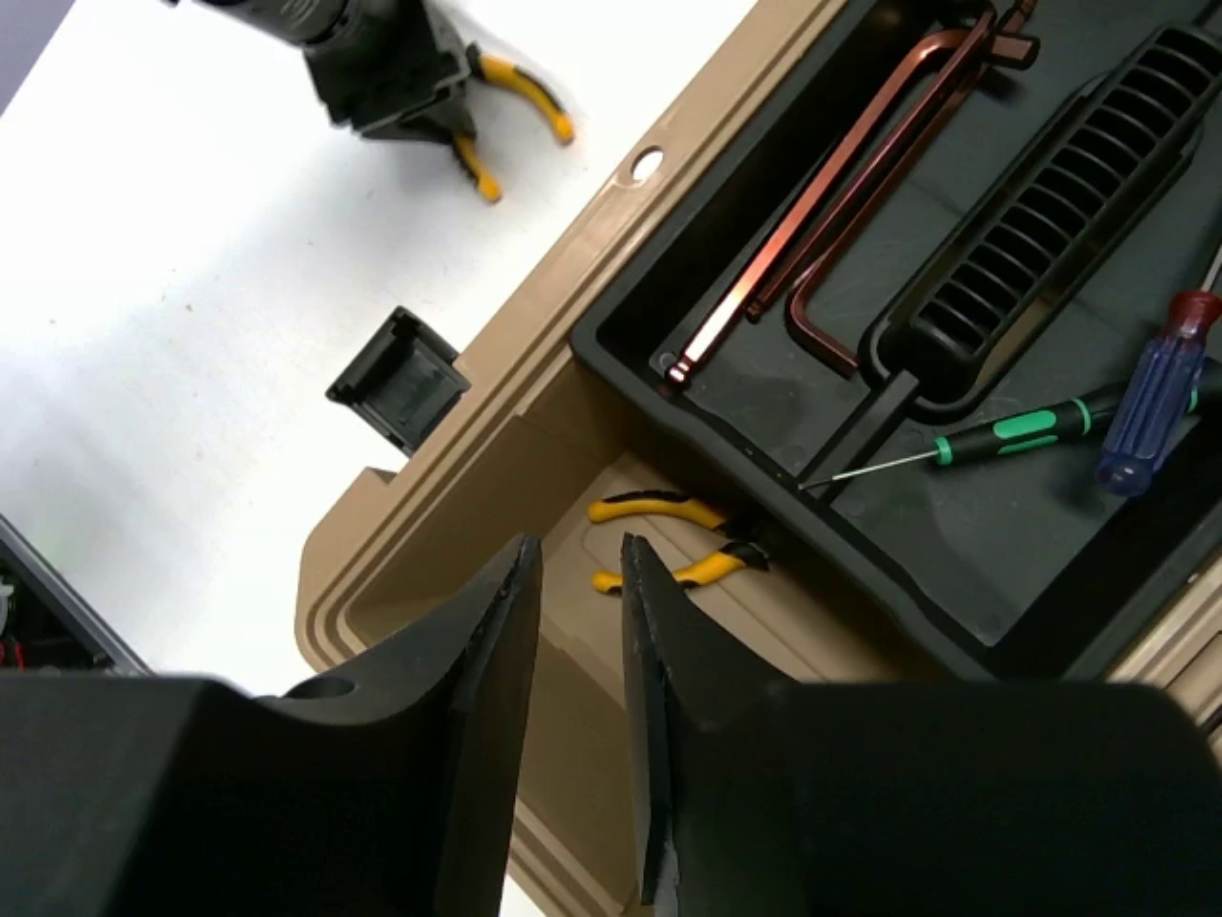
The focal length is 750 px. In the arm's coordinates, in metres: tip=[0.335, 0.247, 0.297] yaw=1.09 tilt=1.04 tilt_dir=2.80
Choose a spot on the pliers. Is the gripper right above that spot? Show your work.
Pliers: at (739, 553)
Spot straight below the gripper: (716, 568)
Error right in the image: about 0.013 m
Error up in the image: about 0.008 m
Image right, in the arm's axes = (cos(yaw), sin(yaw)) = (cos(1.09), sin(1.09)) = (0.462, 0.887)
Image up, in the arm's axes = (-sin(yaw), cos(yaw)) = (-0.887, 0.462)
Move = error right * image right + error up * image up = 0.013 * (0.462, 0.887) + 0.008 * (-0.887, 0.462) = (-0.001, 0.015) m
Target = tip + move = (0.335, 0.247) + (-0.001, 0.015) = (0.334, 0.262) m
Length of the move = sqrt((-0.001)^2 + 0.015^2) = 0.015 m
Lined up (within 0.02 m)? 0.015 < 0.02, so yes
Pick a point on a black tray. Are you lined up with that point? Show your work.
Black tray: at (1024, 574)
Spot straight below the gripper: (716, 568)
Error right in the image: about 0.124 m
Error up in the image: about -0.003 m
Image right, in the arm's axes = (cos(yaw), sin(yaw)) = (cos(1.09), sin(1.09)) = (0.462, 0.887)
Image up, in the arm's axes = (-sin(yaw), cos(yaw)) = (-0.887, 0.462)
Move = error right * image right + error up * image up = 0.124 * (0.462, 0.887) + (-0.003) * (-0.887, 0.462) = (0.060, 0.109) m
Target = tip + move = (0.335, 0.247) + (0.060, 0.109) = (0.395, 0.356) m
Length of the move = sqrt(0.060^2 + 0.109^2) = 0.124 m
Lined up (within 0.02 m)? 0.124 >= 0.02, so no
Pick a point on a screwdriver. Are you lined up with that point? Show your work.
Screwdriver: at (1075, 419)
Spot straight below the gripper: (716, 568)
Error right in the image: about 0.138 m
Error up in the image: about 0.049 m
Image right, in the arm's axes = (cos(yaw), sin(yaw)) = (cos(1.09), sin(1.09)) = (0.462, 0.887)
Image up, in the arm's axes = (-sin(yaw), cos(yaw)) = (-0.887, 0.462)
Move = error right * image right + error up * image up = 0.138 * (0.462, 0.887) + 0.049 * (-0.887, 0.462) = (0.020, 0.145) m
Target = tip + move = (0.335, 0.247) + (0.020, 0.145) = (0.355, 0.392) m
Length of the move = sqrt(0.020^2 + 0.145^2) = 0.146 m
Lined up (within 0.02 m)? 0.146 >= 0.02, so no
